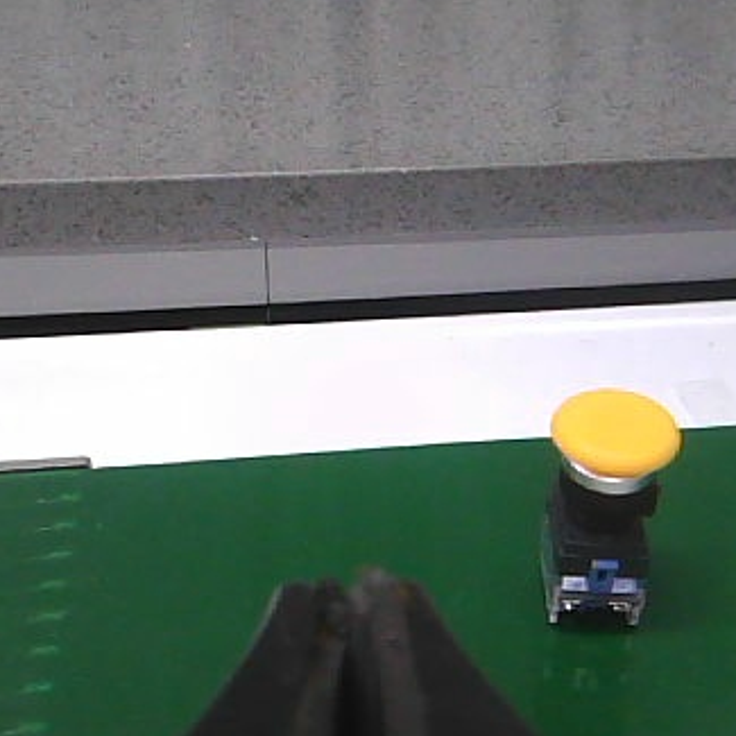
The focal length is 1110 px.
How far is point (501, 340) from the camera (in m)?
0.628
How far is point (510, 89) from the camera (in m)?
0.663
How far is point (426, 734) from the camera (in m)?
0.083
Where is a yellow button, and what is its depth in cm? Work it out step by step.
Location: (619, 433)
Edge pixels: (551, 433), (680, 433)
Apparent size = 680 - 551 = 129 px
Physical size ≈ 3.8 cm
Depth = focal length · physical size / apparent size = 1110 · 3.8 / 129 = 32.7 cm
